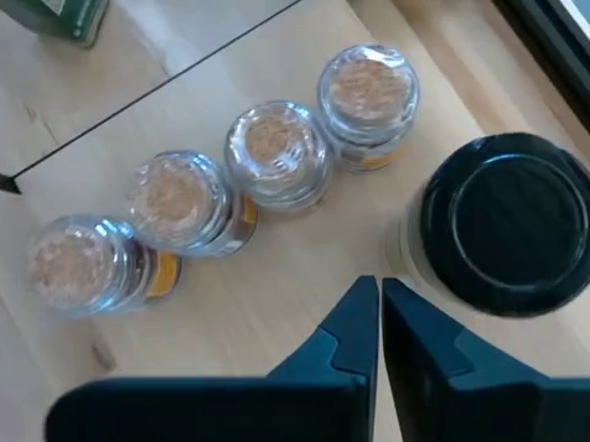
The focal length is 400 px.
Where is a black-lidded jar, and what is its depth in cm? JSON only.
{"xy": [511, 225], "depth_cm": 9.4}
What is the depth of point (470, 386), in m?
0.054
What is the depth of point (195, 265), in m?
0.200
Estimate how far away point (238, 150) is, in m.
0.145
